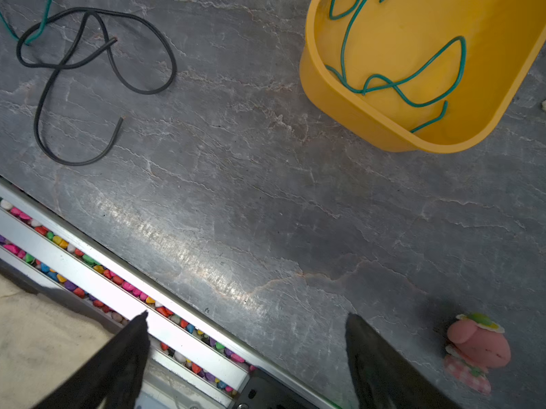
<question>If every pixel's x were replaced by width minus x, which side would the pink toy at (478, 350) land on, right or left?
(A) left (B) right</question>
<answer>A</answer>
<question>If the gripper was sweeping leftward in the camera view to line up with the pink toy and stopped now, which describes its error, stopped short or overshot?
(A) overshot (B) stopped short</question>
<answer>A</answer>
